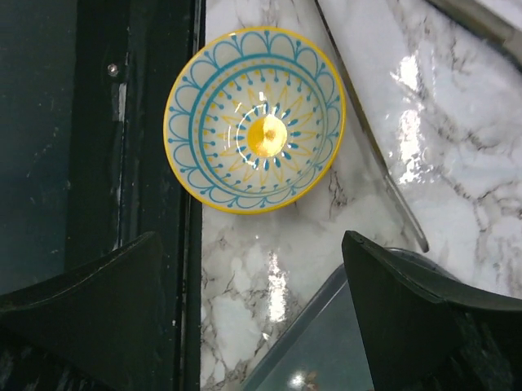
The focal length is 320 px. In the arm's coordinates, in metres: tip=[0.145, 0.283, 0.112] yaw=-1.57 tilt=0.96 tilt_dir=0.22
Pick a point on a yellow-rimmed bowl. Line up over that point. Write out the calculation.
Yellow-rimmed bowl: at (256, 109)
Spot straight below the gripper: (295, 229)
Error right in the image ~ -0.028 m
Error up in the image ~ 0.093 m
Image right, in the arm's axes = (cos(yaw), sin(yaw)) = (cos(-1.57), sin(-1.57)) = (0.001, -1.000)
Image up, in the arm's axes = (-sin(yaw), cos(yaw)) = (1.000, 0.001)
Move = error right * image right + error up * image up = -0.028 * (0.001, -1.000) + 0.093 * (1.000, 0.001) = (0.093, 0.028) m
New position = tip + move = (0.145, 0.283) + (0.093, 0.028) = (0.238, 0.311) m
Distance to move = sqrt(0.093**2 + 0.028**2) = 0.097 m
Lined up before moving (within 0.02 m)? 0.097 >= 0.02, so no
